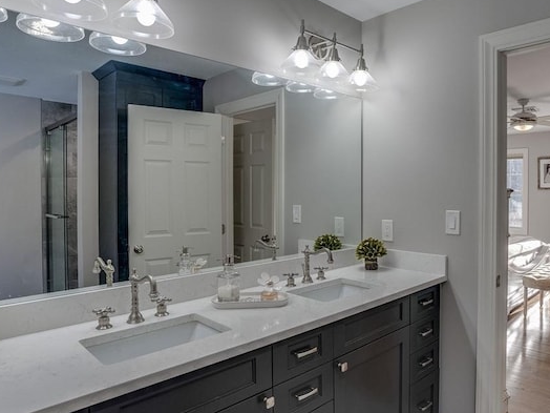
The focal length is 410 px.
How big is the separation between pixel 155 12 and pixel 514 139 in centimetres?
758

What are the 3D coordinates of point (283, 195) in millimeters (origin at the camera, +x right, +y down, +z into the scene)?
(52, -59, 2332)

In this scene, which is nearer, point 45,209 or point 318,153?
point 45,209

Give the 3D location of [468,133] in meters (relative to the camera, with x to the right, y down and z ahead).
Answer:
(1.01, -0.38, 2.12)

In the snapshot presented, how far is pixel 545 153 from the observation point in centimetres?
696

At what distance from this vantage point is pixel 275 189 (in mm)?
2287

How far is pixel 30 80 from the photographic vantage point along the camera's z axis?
144 cm

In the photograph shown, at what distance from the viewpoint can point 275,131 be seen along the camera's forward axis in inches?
89.9

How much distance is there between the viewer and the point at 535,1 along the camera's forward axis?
1.89 m

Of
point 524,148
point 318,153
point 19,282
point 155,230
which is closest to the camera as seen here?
point 19,282

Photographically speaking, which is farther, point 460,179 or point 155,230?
point 460,179

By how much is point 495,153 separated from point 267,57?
125 centimetres

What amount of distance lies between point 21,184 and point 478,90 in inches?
81.9

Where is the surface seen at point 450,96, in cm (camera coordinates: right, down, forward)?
(95, -59, 219)

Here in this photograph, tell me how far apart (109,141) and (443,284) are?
182cm

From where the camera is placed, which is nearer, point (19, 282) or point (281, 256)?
point (19, 282)

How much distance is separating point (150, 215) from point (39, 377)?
2.63ft

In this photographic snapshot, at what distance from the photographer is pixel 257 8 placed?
2059 mm

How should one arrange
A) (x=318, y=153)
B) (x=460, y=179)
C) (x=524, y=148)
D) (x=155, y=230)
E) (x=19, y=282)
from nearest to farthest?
(x=19, y=282), (x=155, y=230), (x=460, y=179), (x=318, y=153), (x=524, y=148)

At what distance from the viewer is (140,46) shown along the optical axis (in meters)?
1.66

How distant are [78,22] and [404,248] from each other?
1954mm

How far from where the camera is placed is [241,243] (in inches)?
81.9

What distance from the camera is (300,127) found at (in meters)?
2.43
